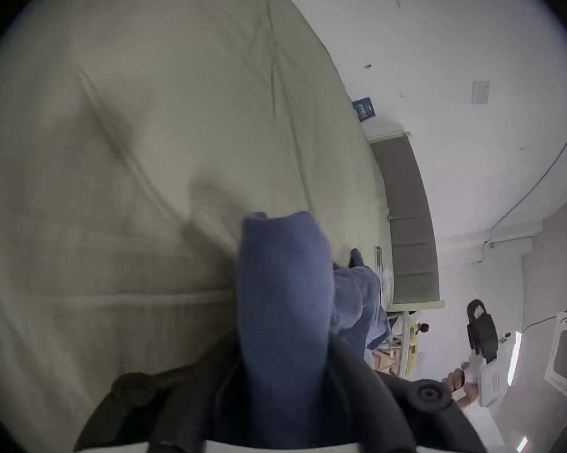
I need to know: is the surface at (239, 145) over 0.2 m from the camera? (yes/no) no
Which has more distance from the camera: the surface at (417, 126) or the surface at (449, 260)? surface at (449, 260)
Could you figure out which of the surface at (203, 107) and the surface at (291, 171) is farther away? surface at (291, 171)
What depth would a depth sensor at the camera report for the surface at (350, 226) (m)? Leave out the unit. 0.343
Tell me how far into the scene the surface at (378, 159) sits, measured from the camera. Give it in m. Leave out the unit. 1.183
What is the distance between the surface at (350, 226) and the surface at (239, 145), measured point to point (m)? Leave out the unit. 0.282
